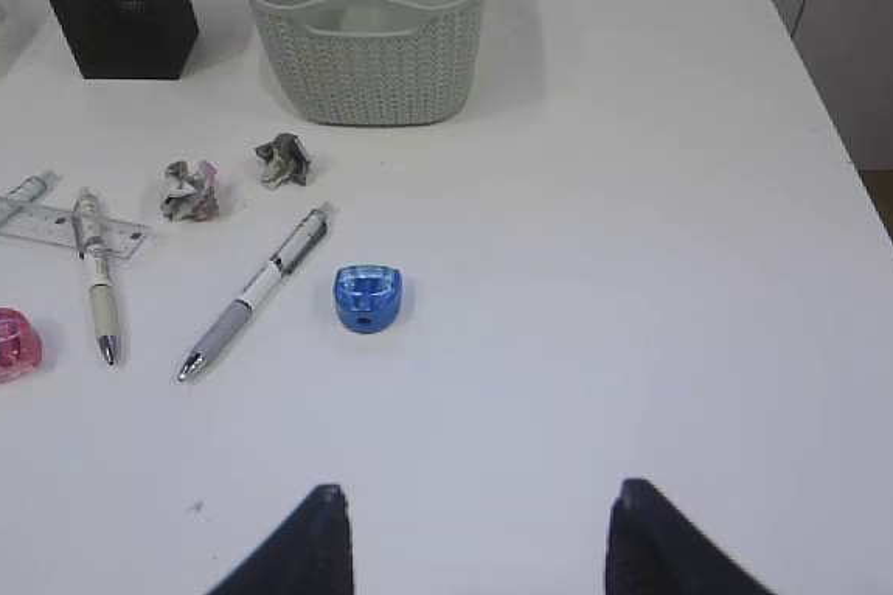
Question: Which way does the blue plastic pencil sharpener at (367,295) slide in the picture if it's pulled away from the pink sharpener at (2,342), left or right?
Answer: right

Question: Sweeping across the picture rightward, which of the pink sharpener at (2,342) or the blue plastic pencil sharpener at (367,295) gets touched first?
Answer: the pink sharpener

